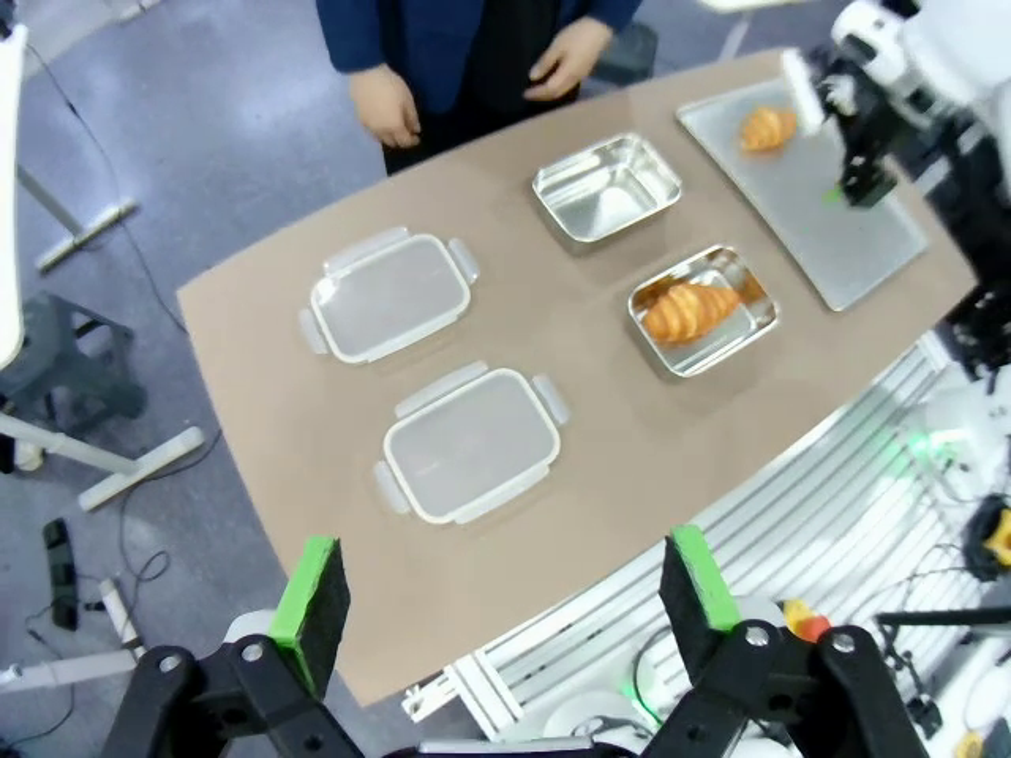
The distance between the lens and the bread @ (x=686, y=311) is 26.5 inches.
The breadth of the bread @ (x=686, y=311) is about 2.9 inches.
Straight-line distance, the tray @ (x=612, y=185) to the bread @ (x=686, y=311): 9.3 inches.
